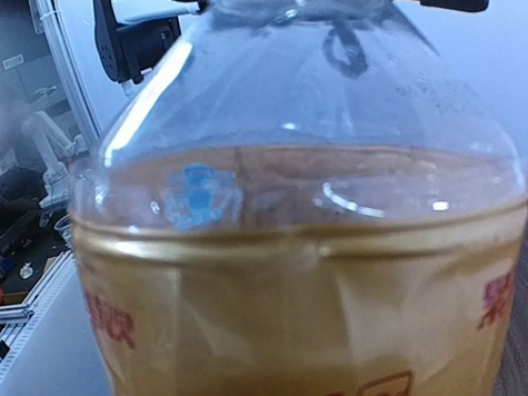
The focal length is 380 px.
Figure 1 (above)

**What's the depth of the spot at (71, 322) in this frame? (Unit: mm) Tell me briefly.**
617 mm, roughly.

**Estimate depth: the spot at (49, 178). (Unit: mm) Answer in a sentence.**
I'd estimate 1248 mm.

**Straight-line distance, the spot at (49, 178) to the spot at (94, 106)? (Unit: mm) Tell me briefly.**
Around 730 mm, point to point.

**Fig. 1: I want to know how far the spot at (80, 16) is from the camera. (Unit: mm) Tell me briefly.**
Estimated at 618 mm.

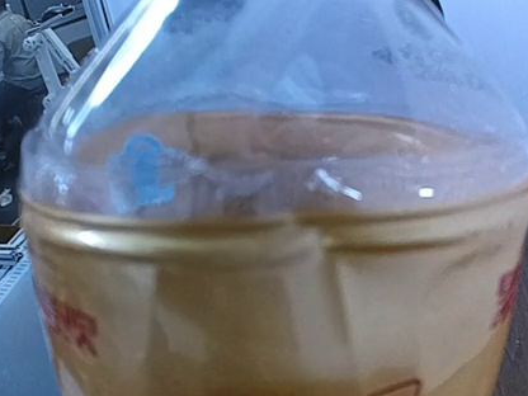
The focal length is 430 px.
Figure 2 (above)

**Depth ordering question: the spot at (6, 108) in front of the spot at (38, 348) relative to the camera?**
No.

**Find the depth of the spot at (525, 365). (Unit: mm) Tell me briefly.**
Roughly 364 mm.

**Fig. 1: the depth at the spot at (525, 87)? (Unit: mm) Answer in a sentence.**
Its depth is about 586 mm.

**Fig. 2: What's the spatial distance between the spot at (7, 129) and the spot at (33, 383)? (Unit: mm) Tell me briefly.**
Best guess: 3380 mm.

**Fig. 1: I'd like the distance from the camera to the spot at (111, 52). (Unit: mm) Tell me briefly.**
Somewhere near 384 mm.

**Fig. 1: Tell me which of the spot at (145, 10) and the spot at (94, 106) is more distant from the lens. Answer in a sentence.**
I'd go with the spot at (94, 106).

